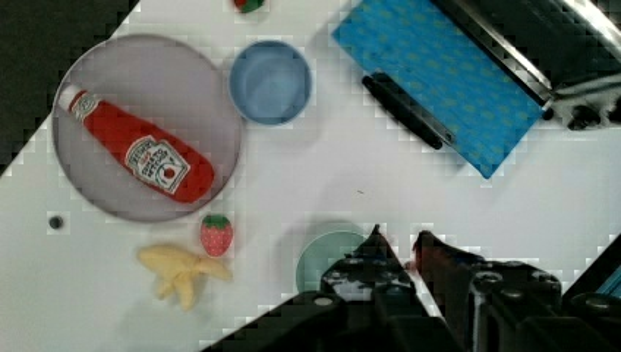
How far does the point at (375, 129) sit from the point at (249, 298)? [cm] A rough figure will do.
29cm
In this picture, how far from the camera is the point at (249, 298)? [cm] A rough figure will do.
63cm
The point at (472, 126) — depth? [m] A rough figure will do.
0.60m
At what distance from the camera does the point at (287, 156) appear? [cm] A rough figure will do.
63cm
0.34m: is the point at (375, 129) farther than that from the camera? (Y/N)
Y
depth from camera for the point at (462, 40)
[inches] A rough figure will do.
24in
